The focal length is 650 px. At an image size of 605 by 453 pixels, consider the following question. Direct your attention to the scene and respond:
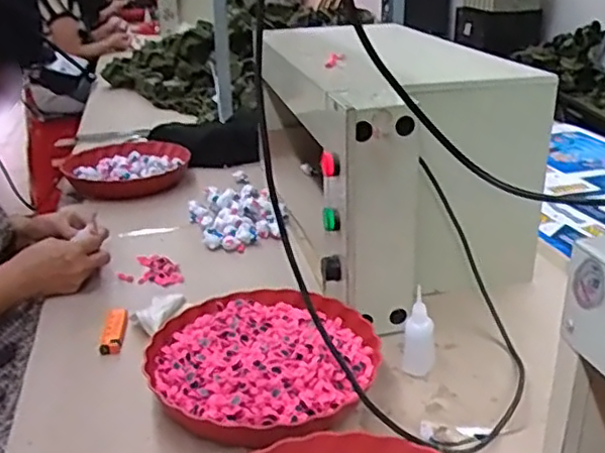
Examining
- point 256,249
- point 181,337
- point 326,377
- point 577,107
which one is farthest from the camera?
point 577,107

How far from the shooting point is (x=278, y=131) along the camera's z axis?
1.348m

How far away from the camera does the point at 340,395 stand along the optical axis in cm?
64.0

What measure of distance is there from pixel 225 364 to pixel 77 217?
1.745 feet

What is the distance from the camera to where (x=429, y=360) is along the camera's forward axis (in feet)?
2.413

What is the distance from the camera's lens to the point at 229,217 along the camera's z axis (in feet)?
3.699

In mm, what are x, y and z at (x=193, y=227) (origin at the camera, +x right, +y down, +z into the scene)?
(-202, 2, 1217)

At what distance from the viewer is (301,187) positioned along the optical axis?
1301 millimetres

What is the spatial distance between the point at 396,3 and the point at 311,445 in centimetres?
142.6

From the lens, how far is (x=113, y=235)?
1.075m

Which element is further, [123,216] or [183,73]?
[183,73]

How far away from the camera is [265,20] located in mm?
2196

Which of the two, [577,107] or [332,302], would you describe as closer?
[332,302]

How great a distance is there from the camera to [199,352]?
69.1 centimetres

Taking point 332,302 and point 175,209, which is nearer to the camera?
point 332,302

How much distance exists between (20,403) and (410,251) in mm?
463

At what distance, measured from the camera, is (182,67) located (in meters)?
2.133

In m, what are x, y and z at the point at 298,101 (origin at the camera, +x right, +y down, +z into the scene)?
(-0.010, -0.300, 1.569)

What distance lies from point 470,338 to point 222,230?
46.3cm

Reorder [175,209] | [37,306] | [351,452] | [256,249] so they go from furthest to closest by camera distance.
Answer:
1. [175,209]
2. [256,249]
3. [37,306]
4. [351,452]

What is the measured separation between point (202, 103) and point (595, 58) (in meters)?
1.332

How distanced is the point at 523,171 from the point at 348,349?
0.323 metres

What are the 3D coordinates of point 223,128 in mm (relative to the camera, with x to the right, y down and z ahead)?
(-193, -240, 1606)
